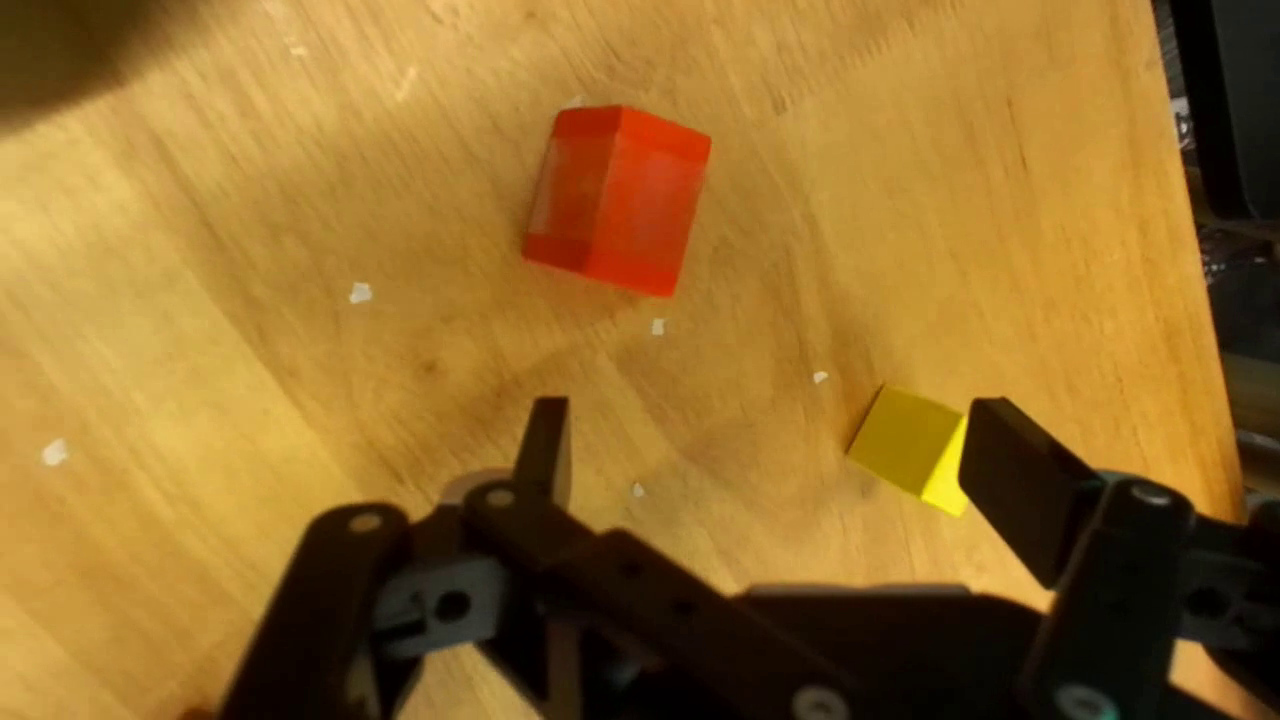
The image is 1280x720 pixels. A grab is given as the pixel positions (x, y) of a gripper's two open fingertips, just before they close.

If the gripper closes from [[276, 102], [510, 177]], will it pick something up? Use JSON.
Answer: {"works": false, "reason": "misses"}

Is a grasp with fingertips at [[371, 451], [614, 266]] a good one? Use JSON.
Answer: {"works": false, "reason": "finger_hits_object"}

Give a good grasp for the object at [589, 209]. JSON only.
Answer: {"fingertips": [[507, 170], [696, 229]]}

